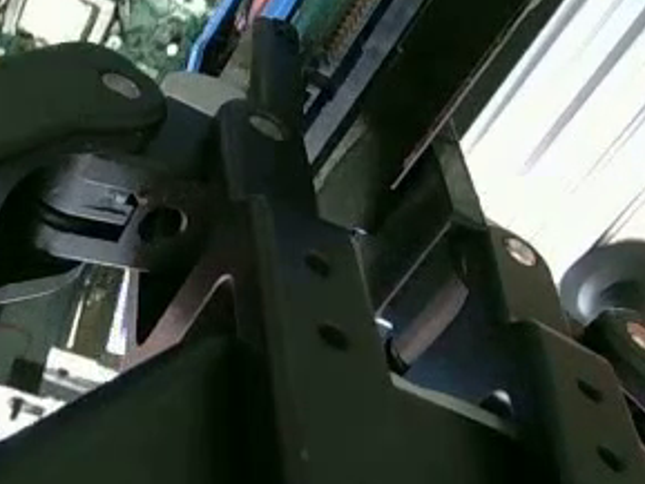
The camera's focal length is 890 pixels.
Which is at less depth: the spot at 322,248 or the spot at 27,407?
the spot at 322,248
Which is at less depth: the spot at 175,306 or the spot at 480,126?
the spot at 175,306
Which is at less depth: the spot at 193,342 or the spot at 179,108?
the spot at 193,342
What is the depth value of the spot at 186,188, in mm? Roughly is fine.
108 mm
